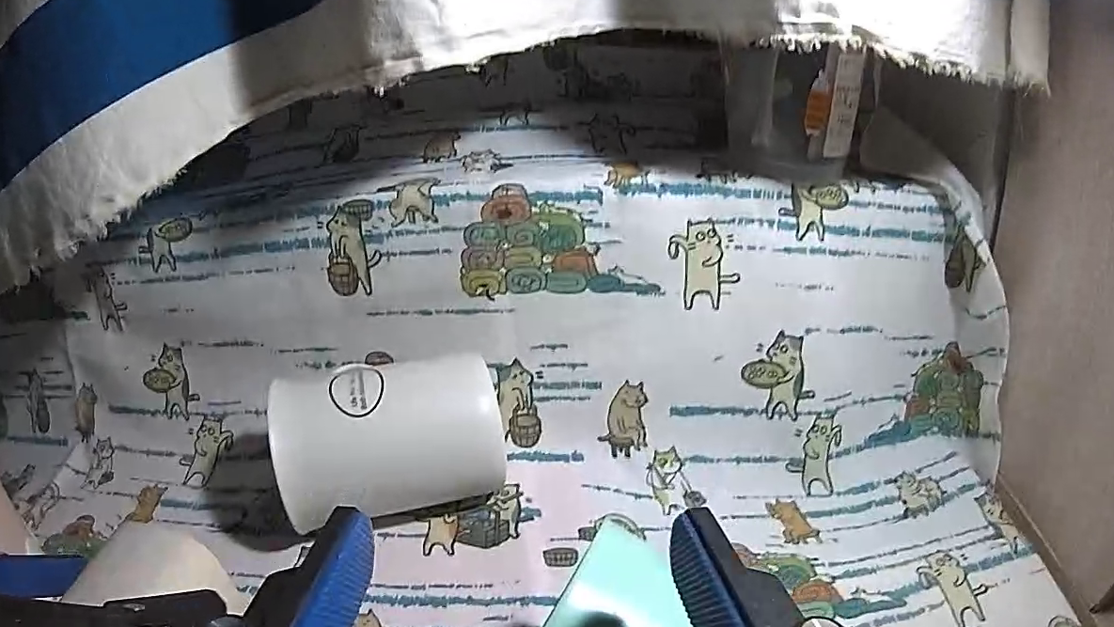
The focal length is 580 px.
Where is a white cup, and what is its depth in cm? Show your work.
Location: (414, 434)
Edge pixels: (270, 460), (498, 411)
Span in pixels = √((498 - 270)² + (460 - 411)²) = 233 px
Real span ≈ 11.0 cm
Distance from the camera = focal length · real span / span in pixels = 580 · 11.0 / 233 = 27.4 cm
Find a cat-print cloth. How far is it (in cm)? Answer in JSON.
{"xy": [779, 357], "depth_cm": 30.9}
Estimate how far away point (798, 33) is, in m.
0.193
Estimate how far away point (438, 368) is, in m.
0.281
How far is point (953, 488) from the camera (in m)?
0.276
